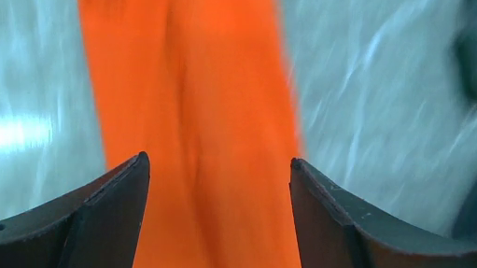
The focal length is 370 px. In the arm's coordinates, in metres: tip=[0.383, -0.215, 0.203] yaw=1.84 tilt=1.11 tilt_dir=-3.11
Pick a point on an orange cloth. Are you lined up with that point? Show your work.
Orange cloth: pixel (176, 6)
Going straight down, the gripper lands at: (135, 174)
Error right in the picture ≈ 0.026 m
Error up in the picture ≈ 0.155 m
Picture right, in the arm's axes = (cos(yaw), sin(yaw)) = (cos(1.84), sin(1.84)) = (-0.266, 0.964)
Picture up, in the arm's axes = (-sin(yaw), cos(yaw)) = (-0.964, -0.266)
Move = error right × picture right + error up × picture up = 0.026 × (-0.266, 0.964) + 0.155 × (-0.964, -0.266) = (-0.156, -0.016) m
Target = tip + move = (0.383, -0.215) + (-0.156, -0.016) = (0.227, -0.231) m
Length of the move = √((-0.156)² + (-0.016)²) = 0.157 m
Lined up (within 0.02 m)? 0.157 ≥ 0.02, so no
